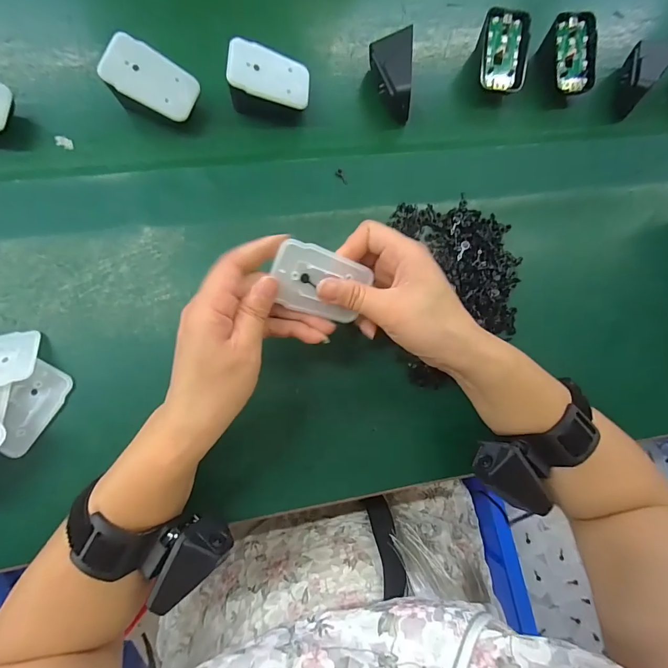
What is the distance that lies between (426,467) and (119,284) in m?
0.29

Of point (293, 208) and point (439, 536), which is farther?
point (439, 536)

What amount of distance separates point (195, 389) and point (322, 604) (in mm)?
221

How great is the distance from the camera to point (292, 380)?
319 millimetres

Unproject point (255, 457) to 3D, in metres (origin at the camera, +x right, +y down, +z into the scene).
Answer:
(-0.062, 0.098, 0.302)

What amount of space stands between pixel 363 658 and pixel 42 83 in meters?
0.50

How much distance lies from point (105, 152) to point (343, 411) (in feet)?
0.99

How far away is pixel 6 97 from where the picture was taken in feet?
0.98

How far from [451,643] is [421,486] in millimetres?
233

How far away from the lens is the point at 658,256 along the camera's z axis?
1.261 feet

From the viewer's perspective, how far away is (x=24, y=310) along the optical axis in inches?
11.73

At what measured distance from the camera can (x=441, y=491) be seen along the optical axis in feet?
1.49

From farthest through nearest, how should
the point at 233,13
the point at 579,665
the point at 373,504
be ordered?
the point at 233,13
the point at 373,504
the point at 579,665

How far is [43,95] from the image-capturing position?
32.4cm

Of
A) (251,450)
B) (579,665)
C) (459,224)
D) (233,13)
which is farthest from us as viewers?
(233,13)

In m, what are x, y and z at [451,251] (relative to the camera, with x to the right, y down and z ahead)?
(0.107, -0.075, 0.345)

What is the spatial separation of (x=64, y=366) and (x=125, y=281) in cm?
8.0

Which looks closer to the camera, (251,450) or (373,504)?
(251,450)

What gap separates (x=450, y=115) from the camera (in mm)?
377

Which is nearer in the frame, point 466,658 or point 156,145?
point 466,658

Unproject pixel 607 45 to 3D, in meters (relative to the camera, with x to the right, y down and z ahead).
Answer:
(0.292, -0.307, 0.406)

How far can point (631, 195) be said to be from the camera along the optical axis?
0.39m

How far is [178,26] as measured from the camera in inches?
23.02
